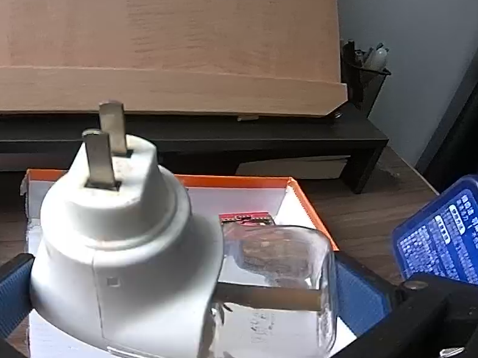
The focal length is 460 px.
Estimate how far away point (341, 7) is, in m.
0.584
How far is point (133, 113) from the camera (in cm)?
35.6
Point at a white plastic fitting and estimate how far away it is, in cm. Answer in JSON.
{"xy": [124, 272], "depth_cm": 10.4}
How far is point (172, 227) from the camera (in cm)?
10.9
